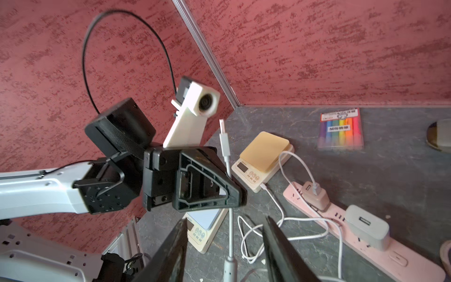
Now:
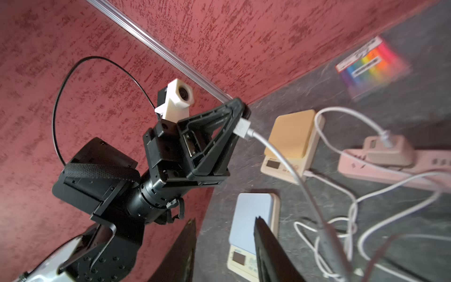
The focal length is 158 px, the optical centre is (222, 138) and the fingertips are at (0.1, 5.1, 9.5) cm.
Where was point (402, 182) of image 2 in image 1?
[314, 219]
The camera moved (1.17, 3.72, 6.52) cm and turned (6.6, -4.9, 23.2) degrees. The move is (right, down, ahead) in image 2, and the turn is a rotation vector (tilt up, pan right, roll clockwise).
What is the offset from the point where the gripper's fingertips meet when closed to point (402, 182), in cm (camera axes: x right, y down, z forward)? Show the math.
Match in image 1: (314, 219)
Lens distortion: small, but non-square pixels can throw off triangulation
Depth ≈ 21.2 cm
Right of the camera ≈ 24.3 cm
Down from the camera ≈ 5.5 cm
Offset = (right, down, depth) − fingertips = (24.3, 5.5, 21.2) − (0.1, 5.1, 9.5) = (24.2, 0.4, 11.7) cm
Between the fingers? no
